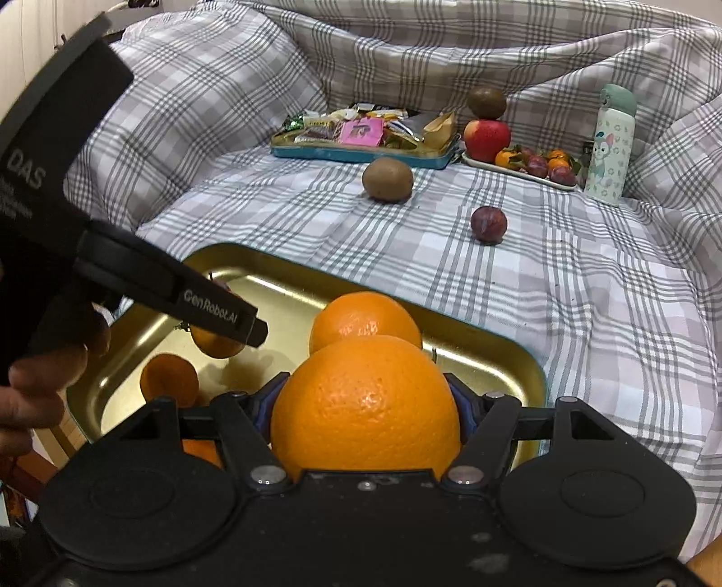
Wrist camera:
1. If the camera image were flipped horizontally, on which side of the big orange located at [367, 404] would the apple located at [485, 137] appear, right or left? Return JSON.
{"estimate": "left"}
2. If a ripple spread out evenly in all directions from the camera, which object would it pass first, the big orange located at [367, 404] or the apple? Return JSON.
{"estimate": "the big orange"}
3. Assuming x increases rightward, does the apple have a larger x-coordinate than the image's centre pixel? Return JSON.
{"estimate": "yes"}
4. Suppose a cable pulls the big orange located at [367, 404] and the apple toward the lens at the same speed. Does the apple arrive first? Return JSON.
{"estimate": "no"}
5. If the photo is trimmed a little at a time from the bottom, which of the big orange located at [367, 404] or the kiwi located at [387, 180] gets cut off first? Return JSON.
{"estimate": "the big orange"}
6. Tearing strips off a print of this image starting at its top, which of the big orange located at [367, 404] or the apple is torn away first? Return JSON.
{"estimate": "the apple"}
